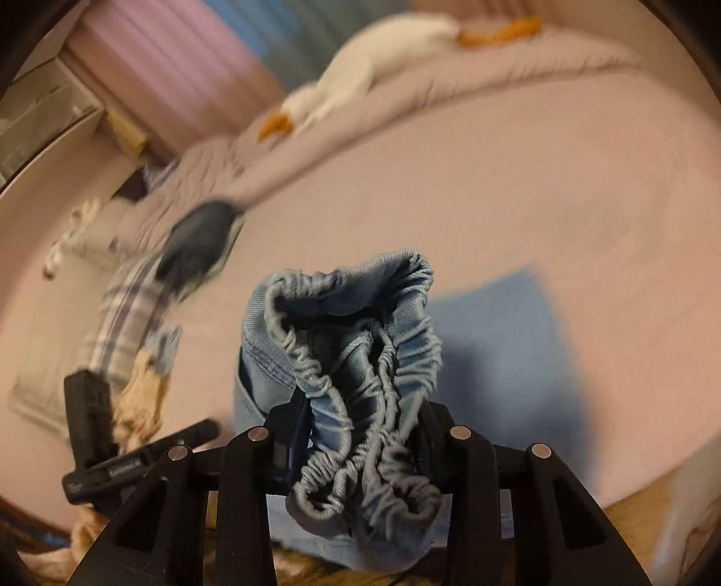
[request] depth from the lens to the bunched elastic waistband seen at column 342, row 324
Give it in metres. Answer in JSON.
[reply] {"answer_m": 0.111}
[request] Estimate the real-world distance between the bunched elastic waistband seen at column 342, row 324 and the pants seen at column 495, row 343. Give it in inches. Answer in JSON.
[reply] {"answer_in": 5.7}
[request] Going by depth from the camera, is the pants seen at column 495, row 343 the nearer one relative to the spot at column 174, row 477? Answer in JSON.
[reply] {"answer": false}
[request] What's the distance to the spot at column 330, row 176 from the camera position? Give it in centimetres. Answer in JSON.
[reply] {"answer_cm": 52.4}
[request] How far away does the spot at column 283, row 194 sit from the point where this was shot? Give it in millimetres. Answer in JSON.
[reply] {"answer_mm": 608}
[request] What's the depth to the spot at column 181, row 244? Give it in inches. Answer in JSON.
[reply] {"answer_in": 21.6}
